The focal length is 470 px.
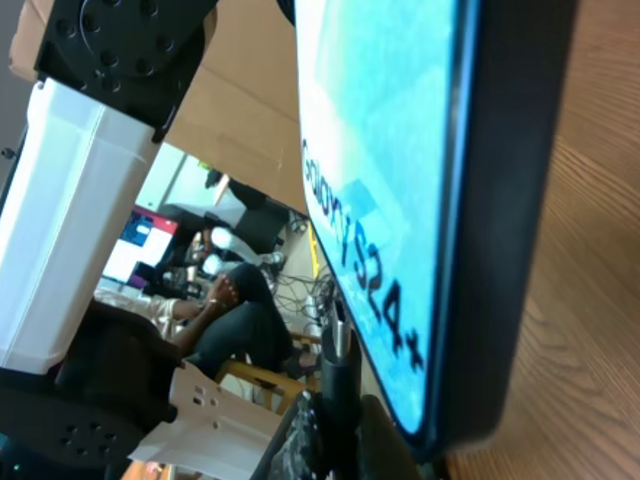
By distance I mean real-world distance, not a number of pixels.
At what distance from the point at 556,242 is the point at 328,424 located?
52.6 cm

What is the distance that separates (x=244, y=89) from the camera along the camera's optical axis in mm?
782

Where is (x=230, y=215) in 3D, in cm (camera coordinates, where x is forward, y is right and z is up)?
(366.1, -68.0, 18.8)

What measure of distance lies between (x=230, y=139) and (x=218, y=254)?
2347 mm

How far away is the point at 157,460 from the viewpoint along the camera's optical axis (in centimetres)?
35.0

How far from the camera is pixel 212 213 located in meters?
3.650

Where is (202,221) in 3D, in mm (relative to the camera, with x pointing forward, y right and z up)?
(3393, -823, 133)

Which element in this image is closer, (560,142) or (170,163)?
(560,142)

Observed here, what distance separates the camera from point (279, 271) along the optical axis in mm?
3437

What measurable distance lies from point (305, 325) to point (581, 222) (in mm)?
2403

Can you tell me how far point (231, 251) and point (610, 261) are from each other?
2.902 meters

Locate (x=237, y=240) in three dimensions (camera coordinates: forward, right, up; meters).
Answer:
(3.423, -0.585, -0.001)

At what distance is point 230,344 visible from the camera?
1.792m

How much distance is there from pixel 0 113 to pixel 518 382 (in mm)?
3993

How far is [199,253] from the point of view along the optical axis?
2.961m

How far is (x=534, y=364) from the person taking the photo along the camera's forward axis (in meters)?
0.487

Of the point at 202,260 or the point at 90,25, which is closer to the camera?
the point at 90,25

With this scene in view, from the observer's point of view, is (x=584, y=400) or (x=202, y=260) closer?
(x=584, y=400)

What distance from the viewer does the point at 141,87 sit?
8.58 inches

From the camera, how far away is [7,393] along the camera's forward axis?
28.7 cm

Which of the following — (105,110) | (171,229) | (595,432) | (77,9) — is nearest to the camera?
(77,9)

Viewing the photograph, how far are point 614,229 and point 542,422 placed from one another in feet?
0.694

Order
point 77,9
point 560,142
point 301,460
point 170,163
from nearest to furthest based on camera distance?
1. point 301,460
2. point 77,9
3. point 560,142
4. point 170,163
